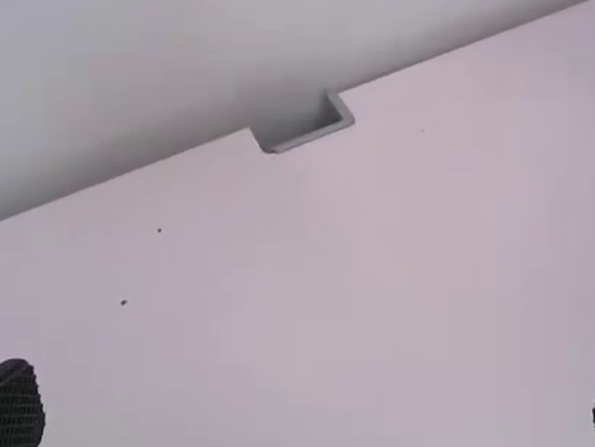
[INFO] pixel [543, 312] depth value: 300 millimeters
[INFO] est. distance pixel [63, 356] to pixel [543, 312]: 250 millimeters
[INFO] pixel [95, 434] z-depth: 286 millimeters
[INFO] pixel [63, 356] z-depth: 310 millimeters
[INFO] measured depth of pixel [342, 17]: 386 millimeters
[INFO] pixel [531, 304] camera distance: 304 millimeters
